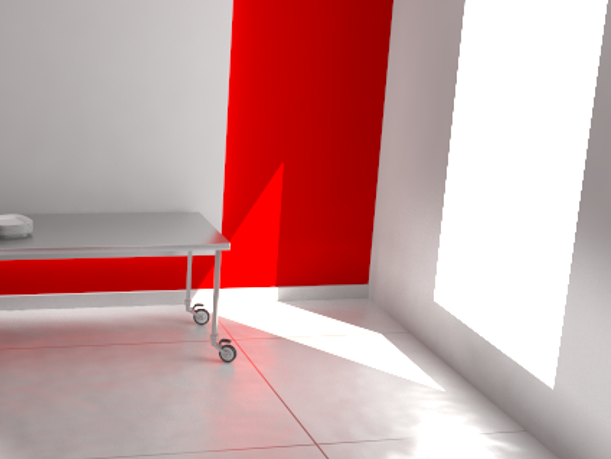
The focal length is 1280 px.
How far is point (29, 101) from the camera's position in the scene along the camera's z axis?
712 centimetres

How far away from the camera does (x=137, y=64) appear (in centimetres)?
726

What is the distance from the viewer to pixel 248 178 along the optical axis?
26.1 ft

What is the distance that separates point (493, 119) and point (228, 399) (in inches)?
86.3

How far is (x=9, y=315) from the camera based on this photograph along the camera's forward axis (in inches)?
298

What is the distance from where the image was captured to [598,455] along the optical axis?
5.79 metres

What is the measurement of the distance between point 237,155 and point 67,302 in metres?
1.38

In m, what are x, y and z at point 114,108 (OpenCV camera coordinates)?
(-1.09, -0.68, 7.28)

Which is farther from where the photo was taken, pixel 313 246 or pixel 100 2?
pixel 313 246

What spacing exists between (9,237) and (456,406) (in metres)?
2.51

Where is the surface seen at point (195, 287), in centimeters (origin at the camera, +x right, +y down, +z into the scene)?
(-70, 37, 803)

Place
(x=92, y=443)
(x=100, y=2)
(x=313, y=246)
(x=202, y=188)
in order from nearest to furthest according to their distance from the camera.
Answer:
(x=92, y=443)
(x=100, y=2)
(x=202, y=188)
(x=313, y=246)

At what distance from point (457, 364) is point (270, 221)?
5.33ft

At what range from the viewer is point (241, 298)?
813cm

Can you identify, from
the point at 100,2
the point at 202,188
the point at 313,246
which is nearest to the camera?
the point at 100,2

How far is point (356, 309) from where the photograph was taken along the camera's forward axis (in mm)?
8166

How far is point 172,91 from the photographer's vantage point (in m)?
7.36

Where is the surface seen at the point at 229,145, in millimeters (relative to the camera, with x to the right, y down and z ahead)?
(-467, -515, 7871)

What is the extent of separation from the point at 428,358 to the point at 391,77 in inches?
71.1

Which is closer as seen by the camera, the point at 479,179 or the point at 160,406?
the point at 160,406

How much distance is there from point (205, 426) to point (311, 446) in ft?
1.78

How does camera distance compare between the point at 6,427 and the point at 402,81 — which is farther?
the point at 402,81

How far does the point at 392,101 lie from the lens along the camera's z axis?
8.00 m
